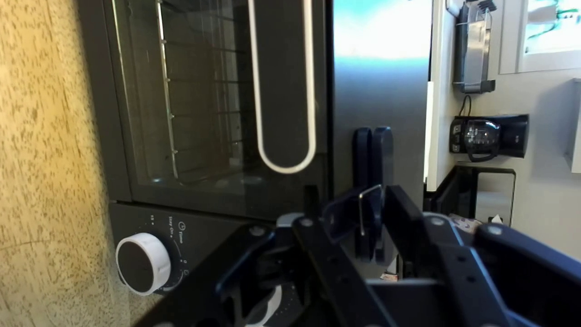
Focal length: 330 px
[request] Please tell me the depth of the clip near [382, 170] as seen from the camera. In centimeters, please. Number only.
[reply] 18.4
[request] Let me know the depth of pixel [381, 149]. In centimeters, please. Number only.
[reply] 18.4
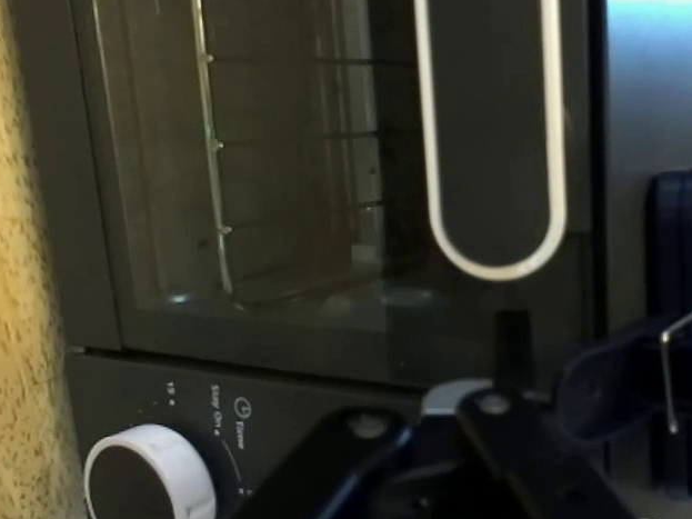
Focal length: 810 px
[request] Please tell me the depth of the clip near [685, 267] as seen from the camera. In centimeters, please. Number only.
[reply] 17.8
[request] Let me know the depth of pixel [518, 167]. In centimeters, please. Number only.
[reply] 13.8
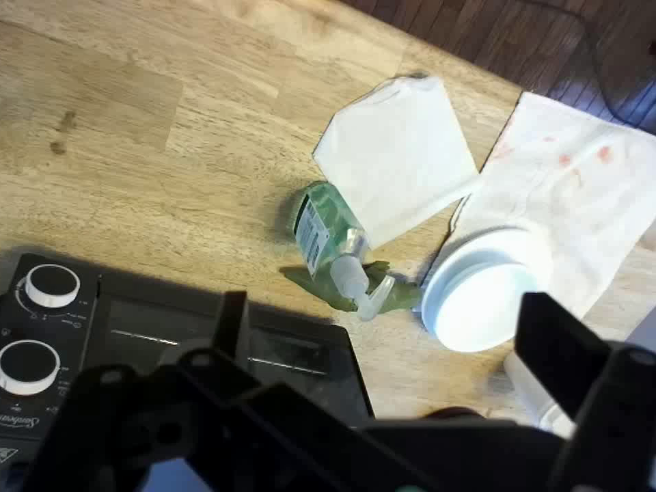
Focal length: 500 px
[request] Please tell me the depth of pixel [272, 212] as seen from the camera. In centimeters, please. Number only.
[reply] 52.3
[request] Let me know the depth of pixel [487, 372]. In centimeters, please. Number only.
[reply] 75.4
